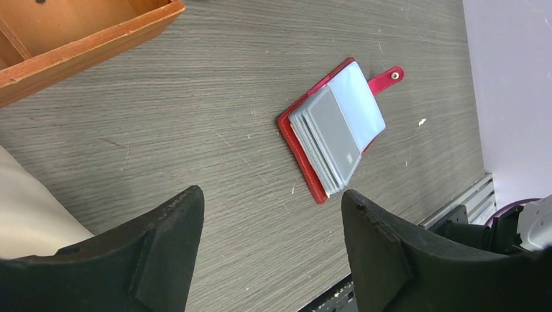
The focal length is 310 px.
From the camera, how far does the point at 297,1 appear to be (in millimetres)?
326

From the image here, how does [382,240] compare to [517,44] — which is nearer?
[382,240]

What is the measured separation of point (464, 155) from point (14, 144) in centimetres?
68.9

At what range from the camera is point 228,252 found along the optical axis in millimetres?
254

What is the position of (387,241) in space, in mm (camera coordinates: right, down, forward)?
(31, 24, 86)

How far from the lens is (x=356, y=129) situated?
1.187 feet

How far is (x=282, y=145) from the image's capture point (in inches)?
11.80

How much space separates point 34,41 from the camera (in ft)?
0.577

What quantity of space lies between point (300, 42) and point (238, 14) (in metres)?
0.077

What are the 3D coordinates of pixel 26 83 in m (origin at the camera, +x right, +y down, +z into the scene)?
(-0.119, -0.035, 0.147)

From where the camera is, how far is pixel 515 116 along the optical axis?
65.3 cm

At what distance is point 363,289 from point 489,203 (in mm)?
736

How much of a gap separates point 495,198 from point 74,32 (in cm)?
85.2

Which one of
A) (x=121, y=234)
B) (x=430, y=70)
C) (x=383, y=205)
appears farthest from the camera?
(x=430, y=70)

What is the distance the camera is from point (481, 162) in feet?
2.243

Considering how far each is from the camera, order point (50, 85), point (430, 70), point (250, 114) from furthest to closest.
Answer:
point (430, 70) → point (250, 114) → point (50, 85)

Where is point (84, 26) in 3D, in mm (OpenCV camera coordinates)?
(-120, -81, 193)

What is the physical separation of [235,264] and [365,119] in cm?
22.7

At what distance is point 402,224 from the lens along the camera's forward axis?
95mm

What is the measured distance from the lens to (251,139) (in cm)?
27.6

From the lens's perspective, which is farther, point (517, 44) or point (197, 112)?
point (517, 44)

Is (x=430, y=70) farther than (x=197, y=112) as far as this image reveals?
Yes

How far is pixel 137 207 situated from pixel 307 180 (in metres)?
0.163
